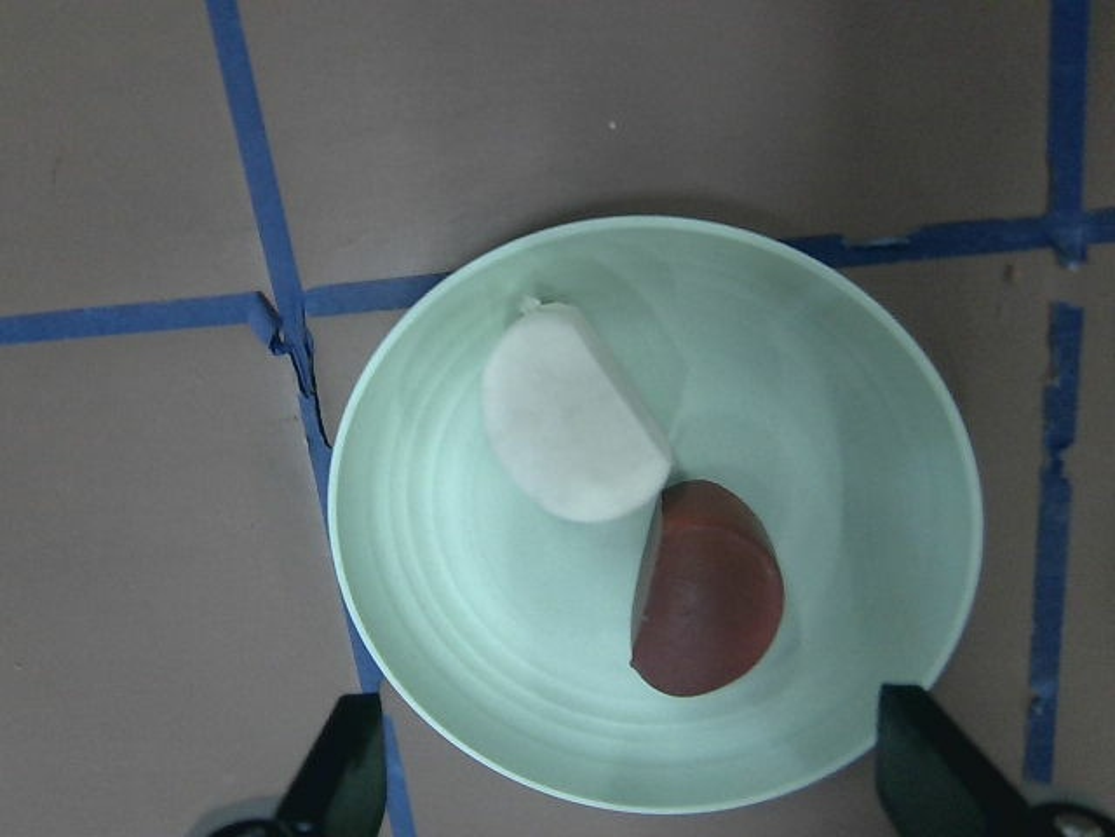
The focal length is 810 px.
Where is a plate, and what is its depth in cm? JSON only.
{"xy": [837, 436], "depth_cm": 25.0}
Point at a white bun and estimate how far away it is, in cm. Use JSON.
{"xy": [570, 433], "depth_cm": 23.6}
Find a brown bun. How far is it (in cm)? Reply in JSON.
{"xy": [708, 586], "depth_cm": 23.2}
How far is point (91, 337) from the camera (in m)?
0.276
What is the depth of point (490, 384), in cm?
23.6
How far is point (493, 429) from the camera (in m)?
0.240
